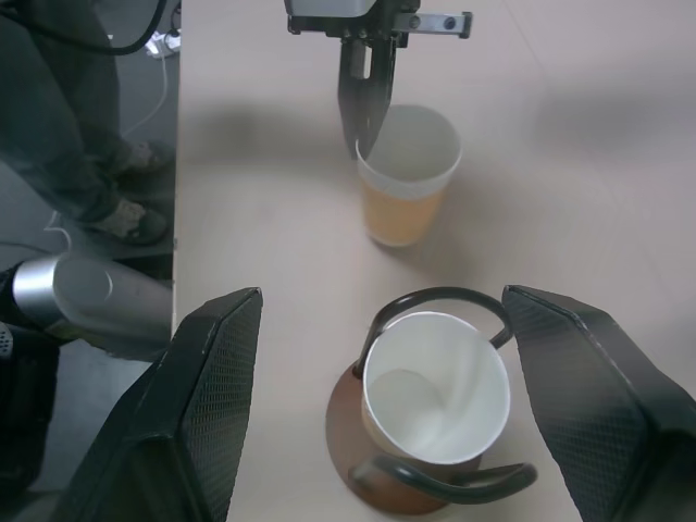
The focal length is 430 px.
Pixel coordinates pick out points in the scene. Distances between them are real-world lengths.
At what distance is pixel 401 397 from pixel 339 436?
0.160ft

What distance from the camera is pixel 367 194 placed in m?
0.30

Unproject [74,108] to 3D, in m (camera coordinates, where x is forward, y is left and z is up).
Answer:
(0.856, 0.538, 0.308)

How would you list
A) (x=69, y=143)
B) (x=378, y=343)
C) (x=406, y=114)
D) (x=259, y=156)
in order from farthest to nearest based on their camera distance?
(x=69, y=143) > (x=259, y=156) > (x=406, y=114) > (x=378, y=343)

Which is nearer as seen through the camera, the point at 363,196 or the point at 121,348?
the point at 363,196

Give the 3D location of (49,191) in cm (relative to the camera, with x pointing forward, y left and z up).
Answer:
(89.8, 61.7, 14.6)

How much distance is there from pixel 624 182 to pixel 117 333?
1.721 ft

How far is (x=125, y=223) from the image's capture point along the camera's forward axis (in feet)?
3.40

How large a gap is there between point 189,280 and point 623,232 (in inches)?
14.42

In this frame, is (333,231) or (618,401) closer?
(618,401)

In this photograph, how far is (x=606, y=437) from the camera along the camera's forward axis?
0.07 metres

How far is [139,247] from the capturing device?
1.08 m

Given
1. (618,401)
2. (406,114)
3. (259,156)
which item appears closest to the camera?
(618,401)

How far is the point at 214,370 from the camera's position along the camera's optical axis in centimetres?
7.1

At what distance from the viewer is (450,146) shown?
1.002ft

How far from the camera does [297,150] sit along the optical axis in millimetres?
388

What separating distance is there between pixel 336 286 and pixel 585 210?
23.5cm

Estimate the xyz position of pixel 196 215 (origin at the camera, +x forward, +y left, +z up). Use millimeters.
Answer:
(352, 119, 37)

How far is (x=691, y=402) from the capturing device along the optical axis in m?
0.06

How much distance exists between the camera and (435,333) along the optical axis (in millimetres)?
241

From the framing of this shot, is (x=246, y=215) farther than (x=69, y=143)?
No

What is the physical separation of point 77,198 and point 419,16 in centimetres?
95.0
